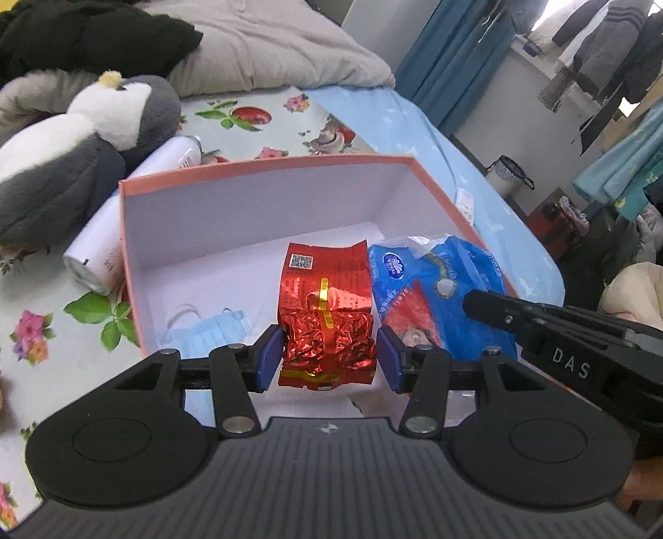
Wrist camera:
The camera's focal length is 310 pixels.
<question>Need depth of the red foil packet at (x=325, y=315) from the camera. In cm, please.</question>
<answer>15.9 centimeters</answer>
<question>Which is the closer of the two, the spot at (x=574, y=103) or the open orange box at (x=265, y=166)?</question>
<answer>the open orange box at (x=265, y=166)</answer>
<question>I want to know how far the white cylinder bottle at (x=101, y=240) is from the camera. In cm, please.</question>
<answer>21.8 centimeters</answer>
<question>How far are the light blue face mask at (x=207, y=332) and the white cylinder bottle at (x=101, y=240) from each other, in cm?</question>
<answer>13.0 centimeters</answer>
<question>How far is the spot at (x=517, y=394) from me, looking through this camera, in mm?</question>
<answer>61 millimeters</answer>
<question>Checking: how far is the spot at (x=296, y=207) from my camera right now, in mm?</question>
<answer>315 millimeters</answer>
